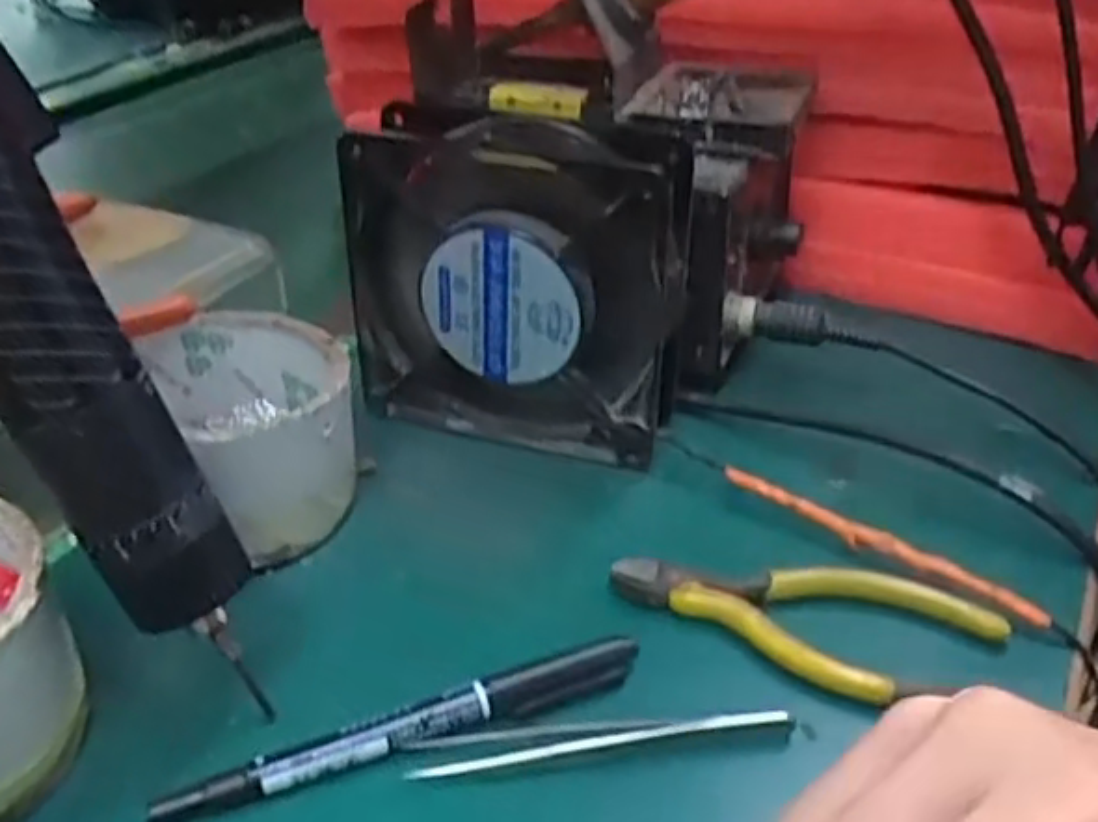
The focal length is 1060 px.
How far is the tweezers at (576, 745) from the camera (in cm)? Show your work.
Edges: (405, 774), (792, 715)
True size across the view ≈ 10.8 cm
Size in the image = √((792 - 405)² + (774 - 715)²) = 391 px
Depth = focal length × true size / size in the image = 1060 × 10.8 / 391 = 29.3 cm
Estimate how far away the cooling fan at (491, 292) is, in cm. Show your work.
Edges: (512, 115), (512, 443)
True size across the view ≈ 12.4 cm
Size in the image = 443 - 115 = 328 px
Depth = focal length × true size / size in the image = 1060 × 12.4 / 328 = 40.1 cm
